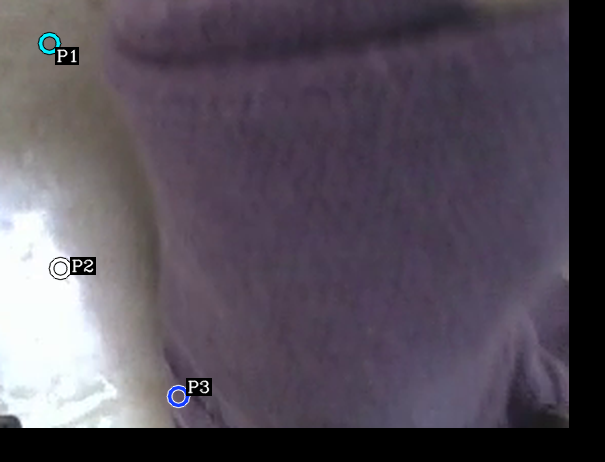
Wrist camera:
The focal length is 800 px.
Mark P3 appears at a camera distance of 114 millimetres.
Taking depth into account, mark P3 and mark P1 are 53 millimetres apart.
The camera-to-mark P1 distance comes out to 88 millimetres.
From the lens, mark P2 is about 101 millimetres away.
